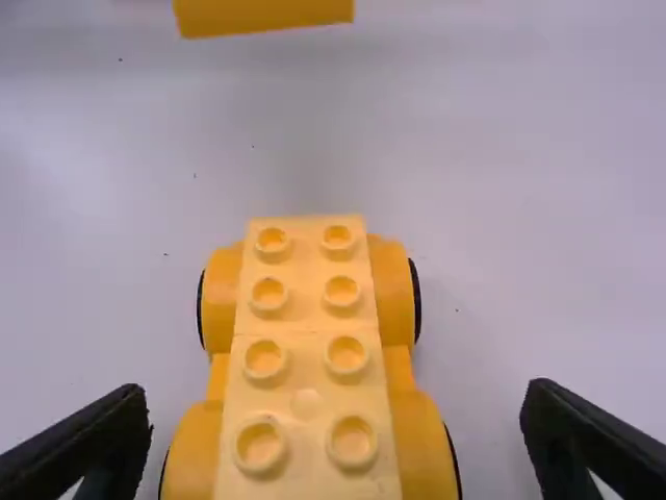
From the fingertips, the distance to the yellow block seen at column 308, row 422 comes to 2.1 centimeters.
